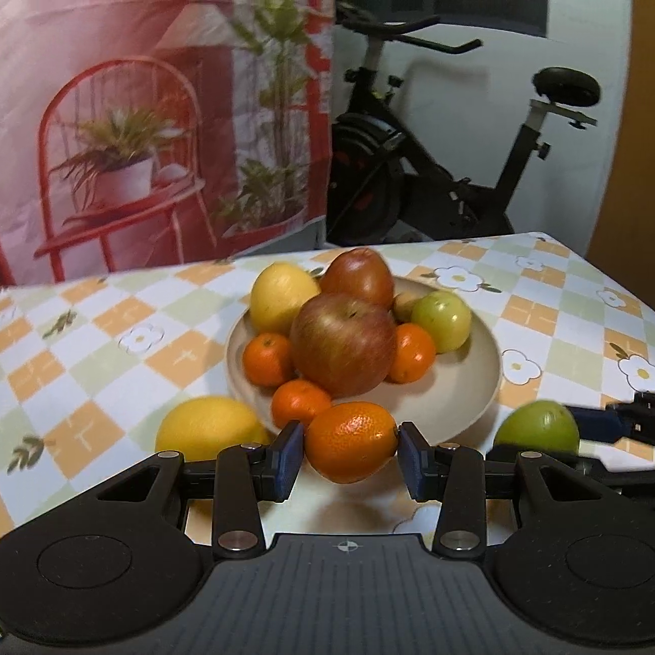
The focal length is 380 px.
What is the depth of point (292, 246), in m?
1.27
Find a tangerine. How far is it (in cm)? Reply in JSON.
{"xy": [351, 440], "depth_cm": 14.1}
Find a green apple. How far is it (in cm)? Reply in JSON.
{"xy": [441, 312], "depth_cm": 27.2}
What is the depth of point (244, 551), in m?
0.06
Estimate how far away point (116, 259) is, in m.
0.73
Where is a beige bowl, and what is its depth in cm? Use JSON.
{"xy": [458, 390], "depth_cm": 25.8}
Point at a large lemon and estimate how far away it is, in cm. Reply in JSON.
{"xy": [281, 287], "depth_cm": 26.8}
